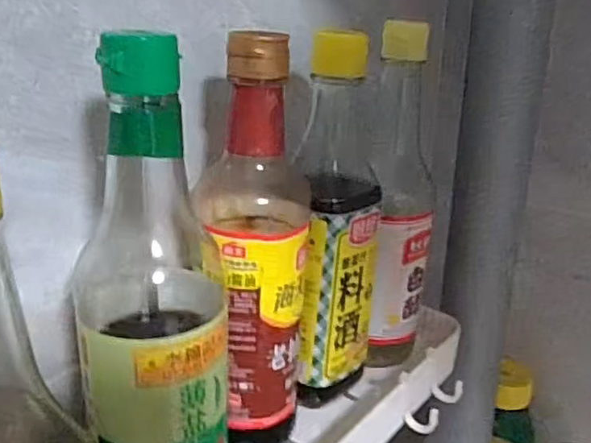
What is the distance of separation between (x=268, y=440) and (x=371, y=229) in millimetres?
142

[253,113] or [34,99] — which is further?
[253,113]

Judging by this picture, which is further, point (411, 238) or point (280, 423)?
point (411, 238)

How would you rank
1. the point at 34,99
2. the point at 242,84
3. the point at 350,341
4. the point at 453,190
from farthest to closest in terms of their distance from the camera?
the point at 453,190 > the point at 350,341 > the point at 242,84 > the point at 34,99

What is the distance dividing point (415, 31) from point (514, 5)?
0.09m

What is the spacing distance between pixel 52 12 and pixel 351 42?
163 millimetres

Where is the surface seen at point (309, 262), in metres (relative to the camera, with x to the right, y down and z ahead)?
(0.008, 0.025, 0.368)

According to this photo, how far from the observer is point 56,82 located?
278mm

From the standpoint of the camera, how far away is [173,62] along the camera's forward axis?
24.0 cm

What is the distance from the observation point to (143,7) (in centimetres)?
30.7

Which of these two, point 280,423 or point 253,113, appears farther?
point 280,423

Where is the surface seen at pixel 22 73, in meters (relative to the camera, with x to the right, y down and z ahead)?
(-0.119, -0.064, 0.266)

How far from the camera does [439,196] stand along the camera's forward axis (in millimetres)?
498

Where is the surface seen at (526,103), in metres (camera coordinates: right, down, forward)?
(0.171, -0.087, 0.450)

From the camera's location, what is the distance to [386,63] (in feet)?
1.32

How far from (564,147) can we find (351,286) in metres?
0.28

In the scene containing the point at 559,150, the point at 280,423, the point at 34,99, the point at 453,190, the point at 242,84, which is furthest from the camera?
the point at 559,150

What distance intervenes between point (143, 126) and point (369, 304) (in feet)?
0.74

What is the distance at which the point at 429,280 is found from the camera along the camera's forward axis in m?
0.52

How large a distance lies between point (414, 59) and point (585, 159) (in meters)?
0.24

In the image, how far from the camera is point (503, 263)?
493 mm

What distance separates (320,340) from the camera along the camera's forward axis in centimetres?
38.6

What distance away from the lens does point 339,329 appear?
38.9 centimetres
